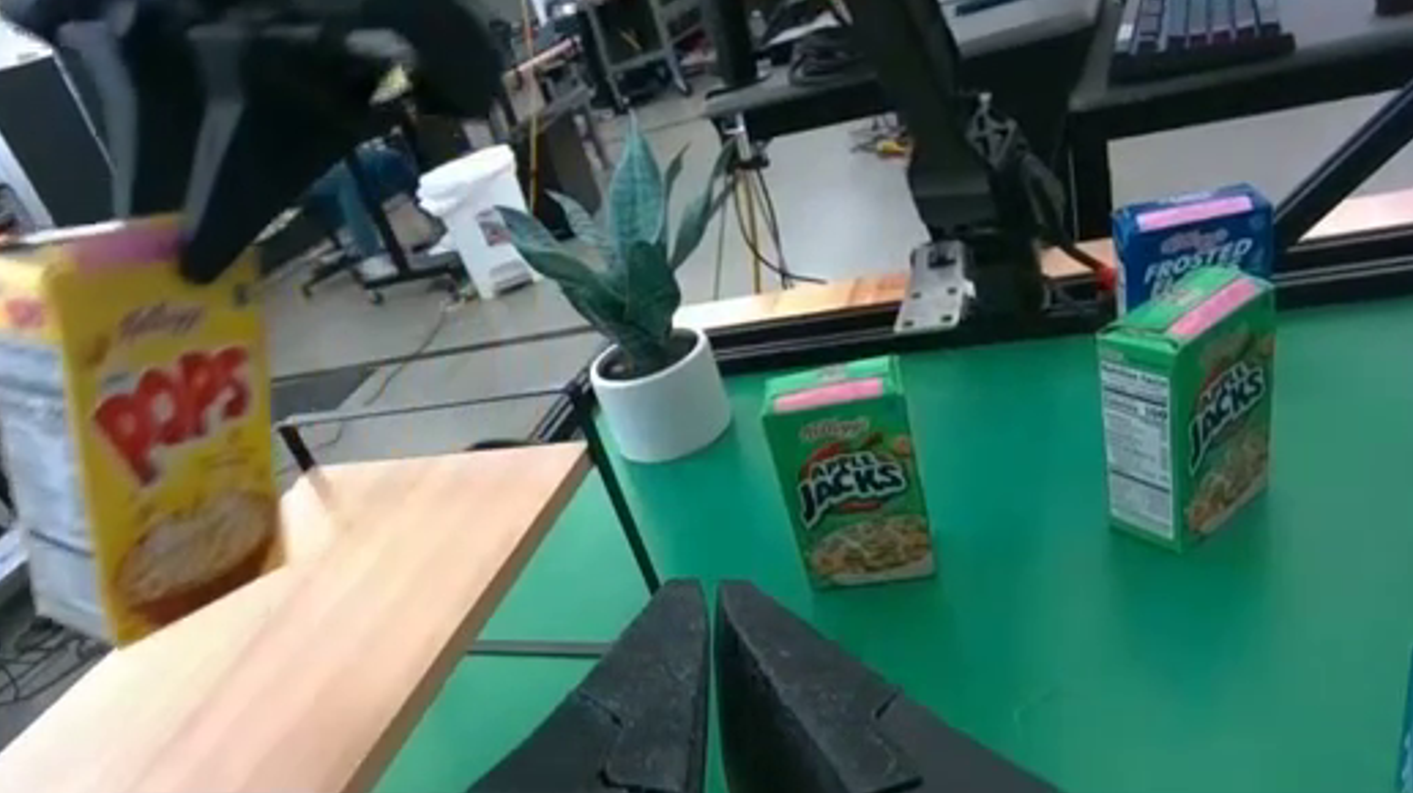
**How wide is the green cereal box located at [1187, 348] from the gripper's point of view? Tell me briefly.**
Looks like 87 millimetres.

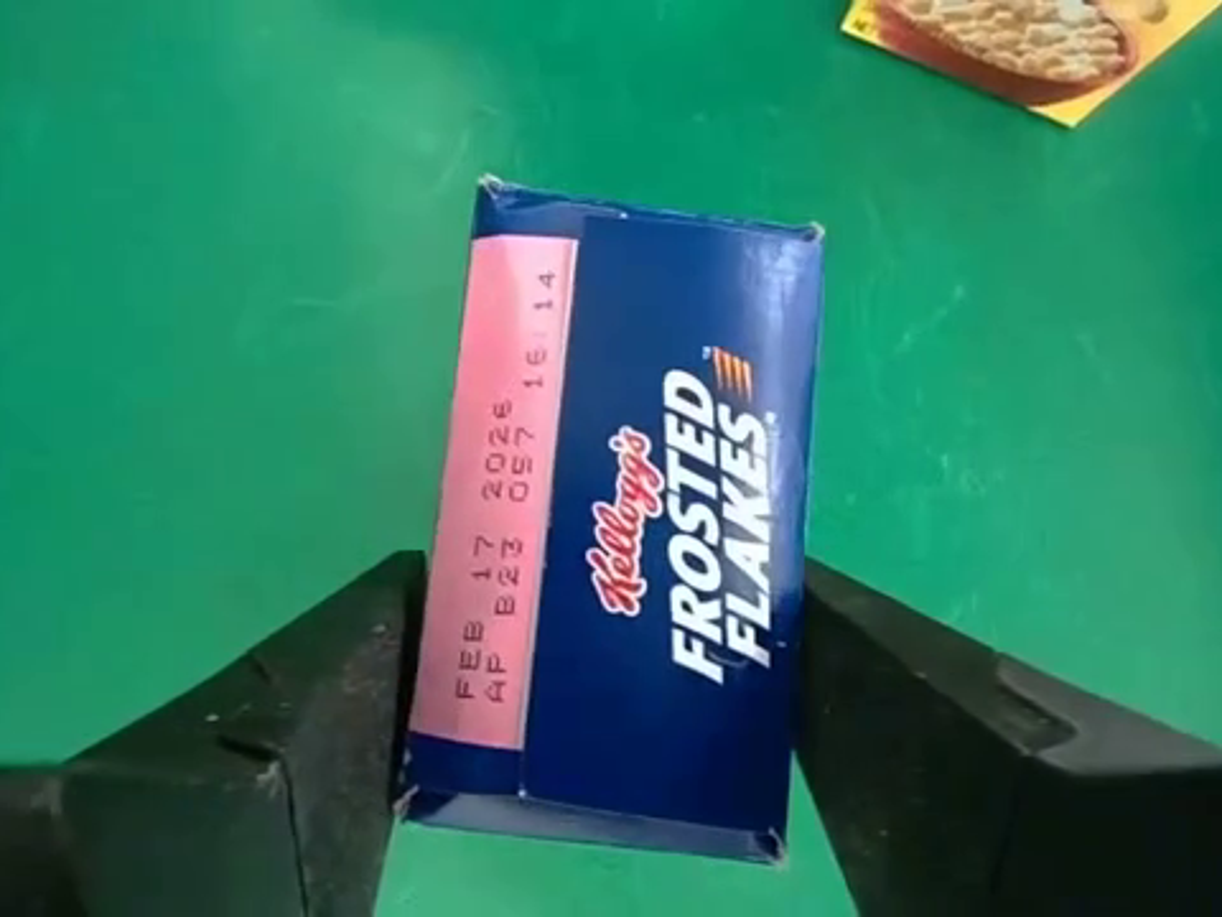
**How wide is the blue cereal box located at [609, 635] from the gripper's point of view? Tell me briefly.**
Looks like 38 millimetres.

